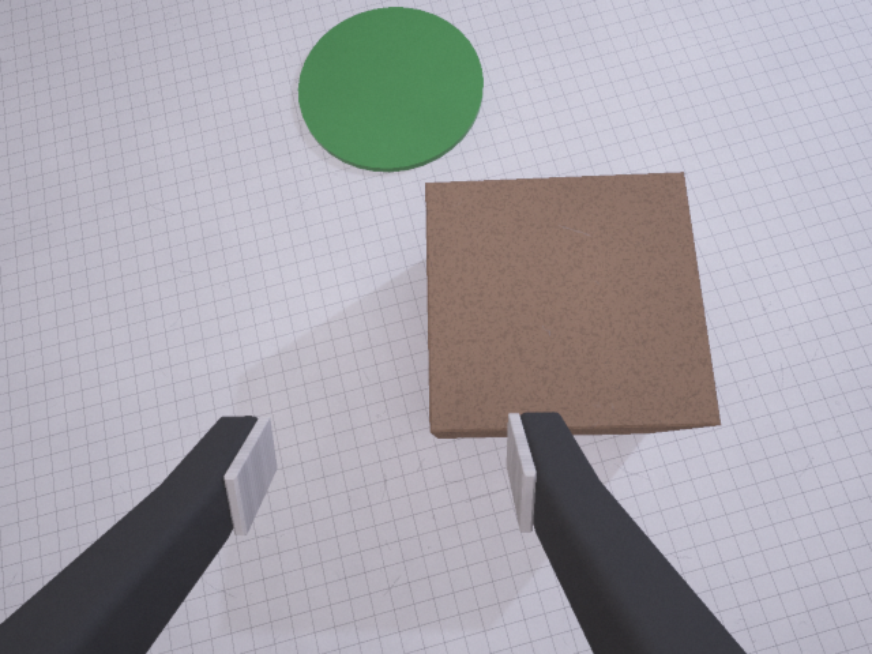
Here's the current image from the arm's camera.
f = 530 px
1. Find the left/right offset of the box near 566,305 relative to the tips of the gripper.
54 mm right
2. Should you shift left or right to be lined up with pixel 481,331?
right
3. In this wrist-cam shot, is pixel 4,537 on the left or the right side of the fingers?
left
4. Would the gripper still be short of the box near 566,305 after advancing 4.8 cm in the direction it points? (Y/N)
Y
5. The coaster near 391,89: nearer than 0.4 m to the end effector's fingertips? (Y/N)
Y
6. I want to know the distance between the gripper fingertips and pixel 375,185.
193 mm
